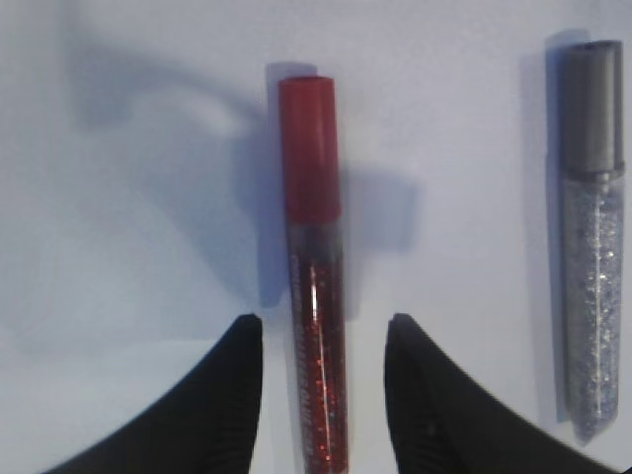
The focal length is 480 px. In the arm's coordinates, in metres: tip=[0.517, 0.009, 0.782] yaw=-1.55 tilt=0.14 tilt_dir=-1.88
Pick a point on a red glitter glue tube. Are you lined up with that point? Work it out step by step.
Red glitter glue tube: pixel (316, 296)
Spot straight below the gripper: (322, 336)
Error right in the picture ≈ -0.002 m
Error up in the picture ≈ 0.011 m
Picture right, in the arm's axes = (cos(yaw), sin(yaw)) = (cos(-1.55), sin(-1.55)) = (0.021, -1.000)
Picture up, in the arm's axes = (-sin(yaw), cos(yaw)) = (1.000, 0.021)
Move = error right × picture right + error up × picture up = -0.002 × (0.021, -1.000) + 0.011 × (1.000, 0.021) = (0.011, 0.002) m
Goal = tip + move = (0.517, 0.009) + (0.011, 0.002) = (0.528, 0.011) m
Distance to move = √(0.011² + 0.002²) = 0.011 m
Lined up (within 0.02 m)? 0.011 < 0.02, so yes
